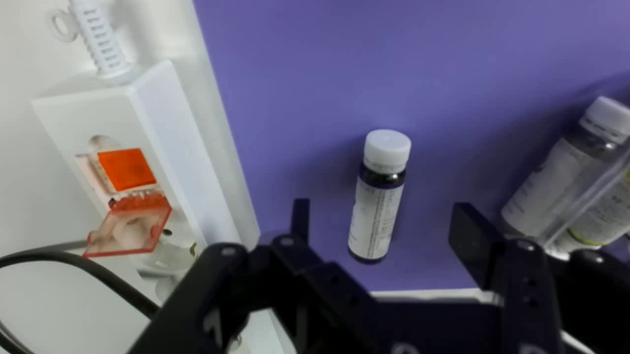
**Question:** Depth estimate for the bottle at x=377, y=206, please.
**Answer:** Around 7.5 inches.

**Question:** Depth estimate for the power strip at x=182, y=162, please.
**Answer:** Around 6.9 inches.

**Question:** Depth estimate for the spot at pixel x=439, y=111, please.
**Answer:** Around 7.1 inches.

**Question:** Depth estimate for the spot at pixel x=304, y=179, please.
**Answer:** Around 8.2 inches.

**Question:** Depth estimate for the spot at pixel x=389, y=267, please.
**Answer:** Around 9.7 inches.

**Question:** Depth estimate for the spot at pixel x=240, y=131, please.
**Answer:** Around 7.6 inches.

